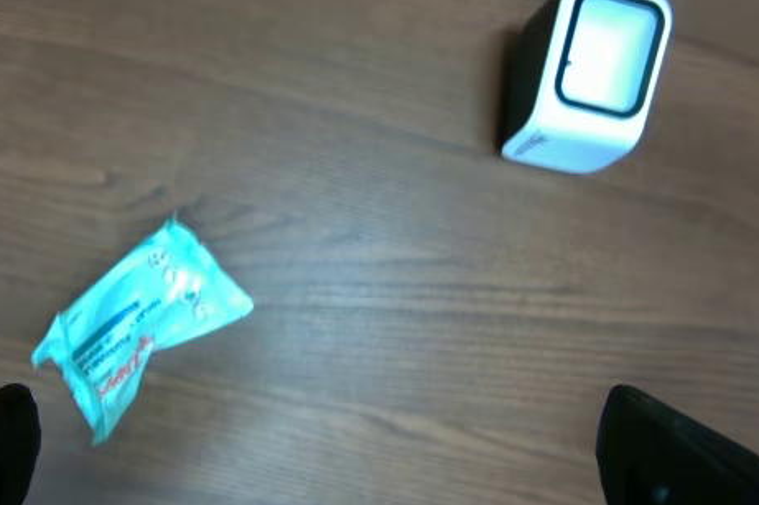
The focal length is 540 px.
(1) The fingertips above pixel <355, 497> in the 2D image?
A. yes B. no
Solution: A
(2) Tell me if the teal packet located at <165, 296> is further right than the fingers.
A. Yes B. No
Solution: B
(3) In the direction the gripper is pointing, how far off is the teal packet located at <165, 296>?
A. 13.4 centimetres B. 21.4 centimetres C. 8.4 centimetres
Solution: B
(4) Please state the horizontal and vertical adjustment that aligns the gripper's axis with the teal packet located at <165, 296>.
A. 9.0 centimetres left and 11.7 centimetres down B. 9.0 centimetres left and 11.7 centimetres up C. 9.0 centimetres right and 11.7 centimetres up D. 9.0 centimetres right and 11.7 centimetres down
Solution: A
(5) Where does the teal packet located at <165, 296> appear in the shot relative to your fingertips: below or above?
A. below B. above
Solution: B
